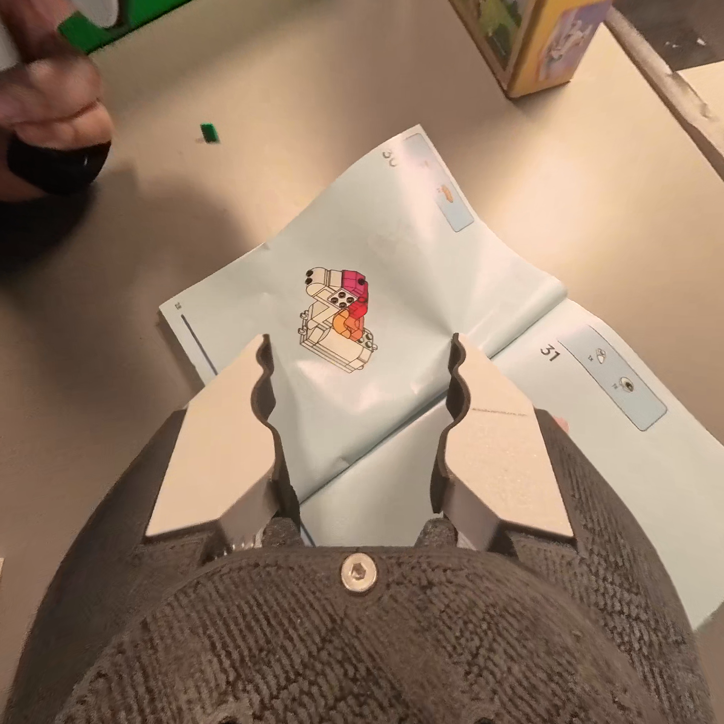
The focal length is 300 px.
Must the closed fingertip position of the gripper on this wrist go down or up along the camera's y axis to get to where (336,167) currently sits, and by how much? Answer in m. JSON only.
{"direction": "up", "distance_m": 0.107}

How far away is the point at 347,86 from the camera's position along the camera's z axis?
0.207m

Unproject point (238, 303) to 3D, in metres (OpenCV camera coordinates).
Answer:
(-0.066, -0.031, 0.163)

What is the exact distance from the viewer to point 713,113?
0.187 metres

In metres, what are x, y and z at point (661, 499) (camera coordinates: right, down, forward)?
(0.125, 0.058, 0.127)

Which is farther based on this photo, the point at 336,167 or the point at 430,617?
the point at 336,167

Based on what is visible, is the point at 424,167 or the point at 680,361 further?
the point at 424,167

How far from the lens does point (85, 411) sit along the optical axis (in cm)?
14.9

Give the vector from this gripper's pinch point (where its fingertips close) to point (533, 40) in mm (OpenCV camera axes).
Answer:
(96, -166, 16)

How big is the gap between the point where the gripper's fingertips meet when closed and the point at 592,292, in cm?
12.2

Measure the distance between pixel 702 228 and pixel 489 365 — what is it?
168 mm

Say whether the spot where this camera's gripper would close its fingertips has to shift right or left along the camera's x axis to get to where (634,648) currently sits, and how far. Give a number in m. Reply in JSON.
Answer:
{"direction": "right", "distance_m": 0.041}

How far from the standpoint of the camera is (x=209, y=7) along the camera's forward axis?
23.8cm

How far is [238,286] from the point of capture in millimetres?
166

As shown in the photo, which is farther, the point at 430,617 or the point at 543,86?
the point at 543,86

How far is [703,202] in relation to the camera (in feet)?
0.557

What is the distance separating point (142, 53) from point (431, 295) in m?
0.285

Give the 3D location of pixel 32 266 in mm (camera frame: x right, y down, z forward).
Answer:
(-190, -55, 175)

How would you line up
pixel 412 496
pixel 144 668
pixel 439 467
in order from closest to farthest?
pixel 144 668 < pixel 439 467 < pixel 412 496

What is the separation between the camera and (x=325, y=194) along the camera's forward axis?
181 millimetres

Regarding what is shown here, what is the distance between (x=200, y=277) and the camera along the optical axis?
0.168 m

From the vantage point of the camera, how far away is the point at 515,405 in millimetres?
91

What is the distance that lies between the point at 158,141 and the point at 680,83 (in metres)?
0.340

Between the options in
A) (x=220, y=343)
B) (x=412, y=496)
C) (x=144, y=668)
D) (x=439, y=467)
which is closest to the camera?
(x=144, y=668)

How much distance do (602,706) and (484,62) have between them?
1.004 ft

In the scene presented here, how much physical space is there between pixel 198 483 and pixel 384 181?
18.2 centimetres

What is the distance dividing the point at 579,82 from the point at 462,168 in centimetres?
10.8
